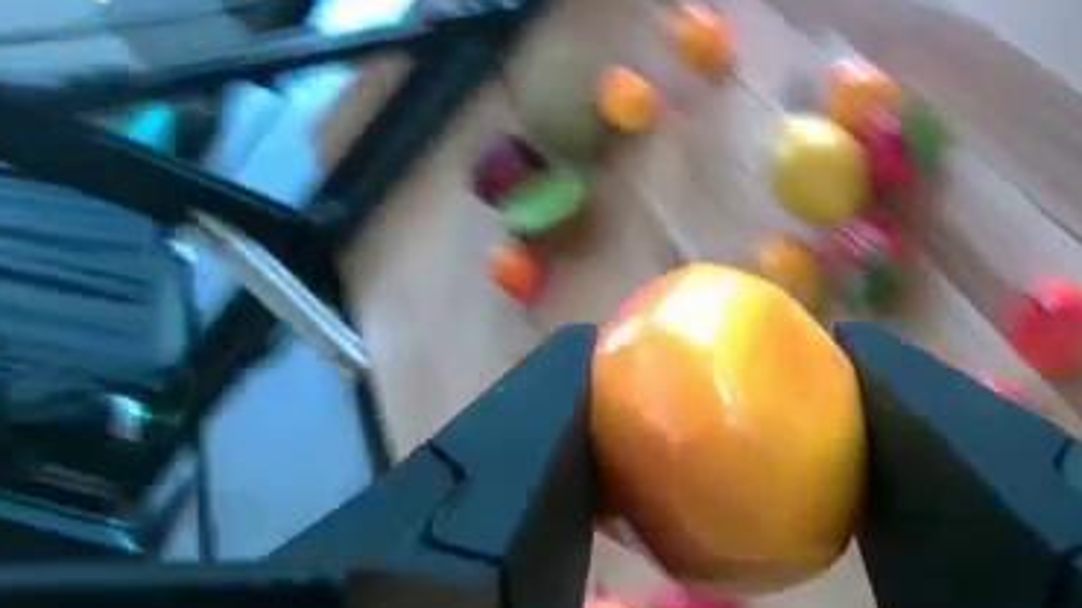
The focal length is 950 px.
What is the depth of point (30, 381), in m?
0.711
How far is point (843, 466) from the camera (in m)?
0.087
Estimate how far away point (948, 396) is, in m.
0.084
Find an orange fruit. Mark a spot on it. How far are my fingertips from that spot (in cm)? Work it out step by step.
Where the fingertips would meet: pixel (734, 359), depth: about 10.9 cm
Orange fruit: pixel (729, 425), depth: about 8.2 cm
Forward = object depth - fingertip depth = 8.2 - 10.9 = -2.7 cm
Right of the fingertips: about -0.3 cm
Down from the fingertips: about 0.1 cm
Straight-line distance = sqrt(forward^2 + right^2 + down^2) = sqrt((-2.7)^2 + (-0.3)^2 + 0.1^2) = 2.7 cm
